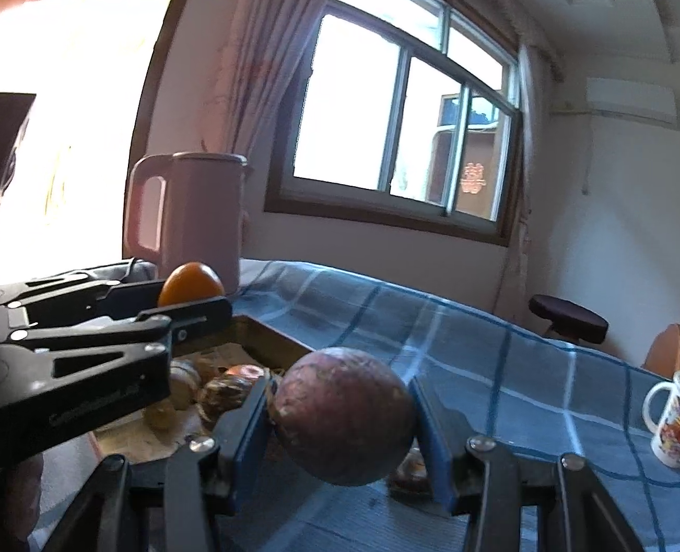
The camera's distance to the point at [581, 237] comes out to 1942 mm.
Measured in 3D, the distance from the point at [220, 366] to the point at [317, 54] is 1417 mm.
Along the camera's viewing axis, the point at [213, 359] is 307 mm out.
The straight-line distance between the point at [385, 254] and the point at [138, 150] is 1227 mm.
